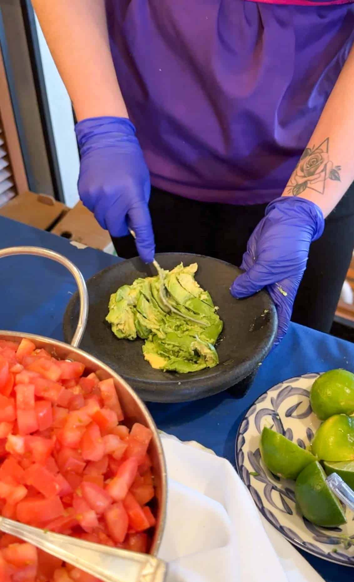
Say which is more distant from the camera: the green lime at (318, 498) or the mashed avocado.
mashed avocado
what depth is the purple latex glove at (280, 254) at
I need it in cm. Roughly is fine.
70
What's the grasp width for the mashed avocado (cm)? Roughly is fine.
12
